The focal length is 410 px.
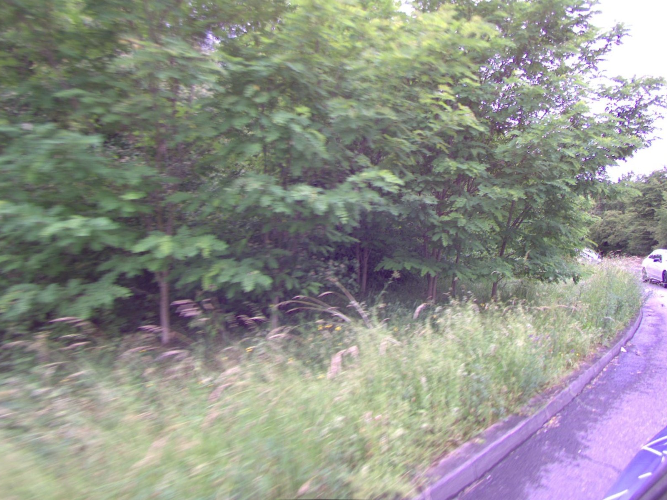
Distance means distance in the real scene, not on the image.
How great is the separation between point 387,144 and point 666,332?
22.3 ft

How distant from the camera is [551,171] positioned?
18.9ft

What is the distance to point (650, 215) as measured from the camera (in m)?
39.1

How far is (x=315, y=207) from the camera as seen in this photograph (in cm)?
301

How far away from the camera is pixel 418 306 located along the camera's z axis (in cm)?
717

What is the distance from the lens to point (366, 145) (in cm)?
394

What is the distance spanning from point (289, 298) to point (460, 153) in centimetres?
315

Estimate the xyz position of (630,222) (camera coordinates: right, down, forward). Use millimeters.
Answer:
(28902, -2609, 40861)

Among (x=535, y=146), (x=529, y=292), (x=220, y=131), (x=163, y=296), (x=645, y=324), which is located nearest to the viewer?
(x=220, y=131)

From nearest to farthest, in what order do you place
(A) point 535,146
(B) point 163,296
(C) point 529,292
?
(B) point 163,296 < (A) point 535,146 < (C) point 529,292

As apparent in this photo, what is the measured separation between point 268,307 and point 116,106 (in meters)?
4.10

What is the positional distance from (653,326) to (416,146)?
6.95 metres

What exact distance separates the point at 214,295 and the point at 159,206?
964 millimetres

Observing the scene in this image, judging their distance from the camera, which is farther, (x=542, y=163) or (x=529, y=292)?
(x=529, y=292)

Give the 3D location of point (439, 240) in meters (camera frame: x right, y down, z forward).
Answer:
(1.48, -0.13, 5.83)

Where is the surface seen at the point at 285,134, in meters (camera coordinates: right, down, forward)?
(-0.37, -0.84, 3.14)

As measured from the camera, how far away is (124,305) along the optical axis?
4.67 m

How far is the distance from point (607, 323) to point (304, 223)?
5.50 metres

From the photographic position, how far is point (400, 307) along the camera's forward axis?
23.5 feet

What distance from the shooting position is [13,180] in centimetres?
276

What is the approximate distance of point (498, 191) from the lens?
5.28m

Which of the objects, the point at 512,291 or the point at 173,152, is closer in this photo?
the point at 173,152
